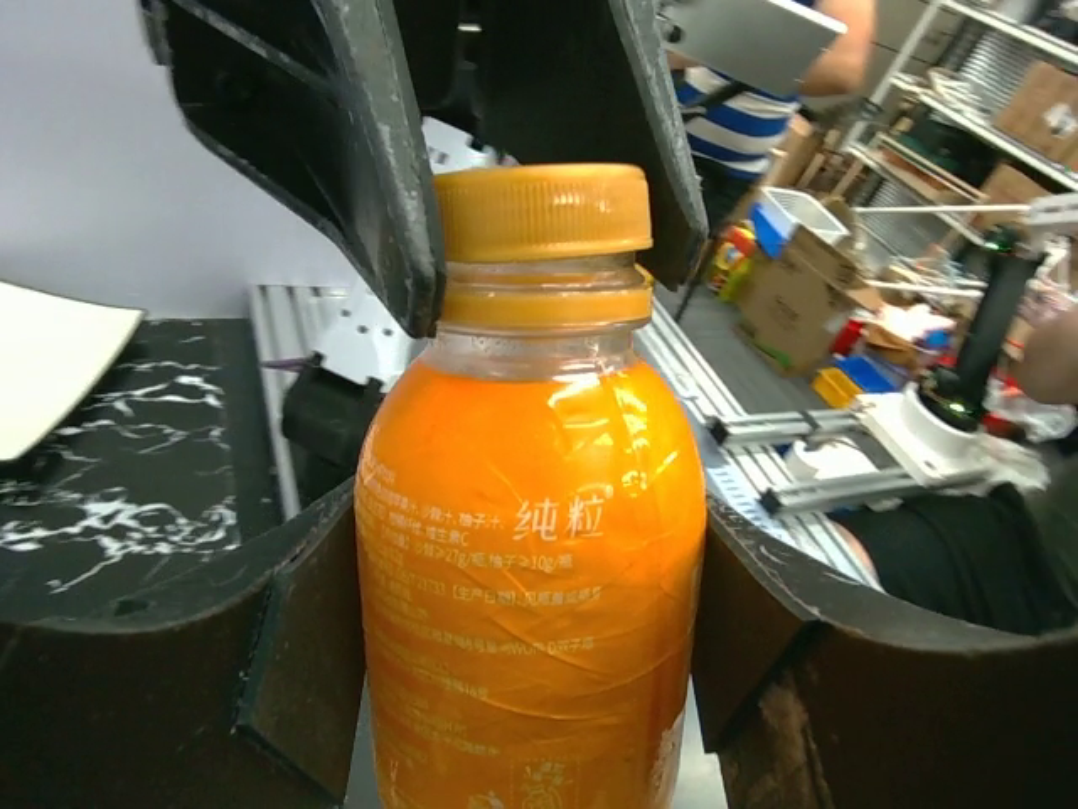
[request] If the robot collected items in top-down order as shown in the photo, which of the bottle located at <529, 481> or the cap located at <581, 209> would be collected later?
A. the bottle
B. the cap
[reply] A
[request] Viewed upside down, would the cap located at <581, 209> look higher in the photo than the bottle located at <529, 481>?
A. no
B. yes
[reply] A
